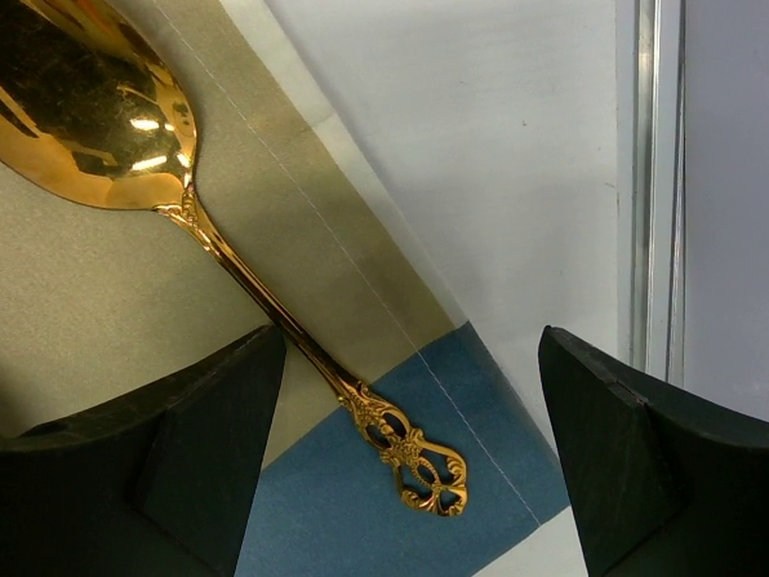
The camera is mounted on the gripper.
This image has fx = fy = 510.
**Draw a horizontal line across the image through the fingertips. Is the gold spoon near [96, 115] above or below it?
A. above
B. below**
A. above

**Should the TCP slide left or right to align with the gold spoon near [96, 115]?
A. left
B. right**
A. left

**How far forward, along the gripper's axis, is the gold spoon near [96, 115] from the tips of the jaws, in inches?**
0.5 in

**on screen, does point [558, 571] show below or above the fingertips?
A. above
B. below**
B. below

